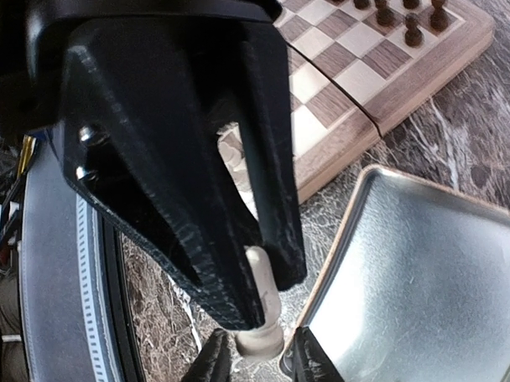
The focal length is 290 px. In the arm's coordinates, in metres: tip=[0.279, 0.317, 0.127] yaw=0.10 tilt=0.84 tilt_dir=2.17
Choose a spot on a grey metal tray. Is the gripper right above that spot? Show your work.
Grey metal tray: at (422, 307)
Spot straight below the gripper: (261, 340)
Offset right in the picture ≈ 0.061 m
Offset up in the picture ≈ -0.004 m
Picture right, in the arm's axes = (cos(yaw), sin(yaw)) = (cos(0.10), sin(0.10)) = (0.995, 0.100)
Picture up, in the arm's axes = (-sin(yaw), cos(yaw)) = (-0.100, 0.995)
Move = offset right · picture right + offset up · picture up = 0.061 · (0.995, 0.100) + (-0.004) · (-0.100, 0.995) = (0.061, 0.002) m
Goal = tip + move = (0.279, 0.317) + (0.061, 0.002) = (0.340, 0.319) m
Length of the move = √(0.061² + 0.002²) = 0.061 m
Lined up (within 0.02 m)? 0.061 ≥ 0.02, so no
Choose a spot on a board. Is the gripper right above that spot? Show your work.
Board: at (358, 80)
Spot straight below the gripper: (261, 340)
Offset right in the picture ≈ 0.035 m
Offset up in the picture ≈ 0.158 m
Picture right, in the arm's axes = (cos(yaw), sin(yaw)) = (cos(0.10), sin(0.10)) = (0.995, 0.100)
Picture up, in the arm's axes = (-sin(yaw), cos(yaw)) = (-0.100, 0.995)
Move = offset right · picture right + offset up · picture up = 0.035 · (0.995, 0.100) + 0.158 · (-0.100, 0.995) = (0.019, 0.161) m
Goal = tip + move = (0.279, 0.317) + (0.019, 0.161) = (0.298, 0.478) m
Length of the move = √(0.019² + 0.161²) = 0.162 m
Lined up (within 0.02 m)? 0.162 ≥ 0.02, so no
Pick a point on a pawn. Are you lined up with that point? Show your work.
Pawn: at (414, 35)
Spot straight below the gripper: (261, 340)
Offset right in the picture ≈ 0.086 m
Offset up in the picture ≈ 0.180 m
Picture right, in the arm's axes = (cos(yaw), sin(yaw)) = (cos(0.10), sin(0.10)) = (0.995, 0.100)
Picture up, in the arm's axes = (-sin(yaw), cos(yaw)) = (-0.100, 0.995)
Move = offset right · picture right + offset up · picture up = 0.086 · (0.995, 0.100) + 0.180 · (-0.100, 0.995) = (0.068, 0.188) m
Goal = tip + move = (0.279, 0.317) + (0.068, 0.188) = (0.347, 0.505) m
Length of the move = √(0.068² + 0.188²) = 0.200 m
Lined up (within 0.02 m)? 0.200 ≥ 0.02, so no
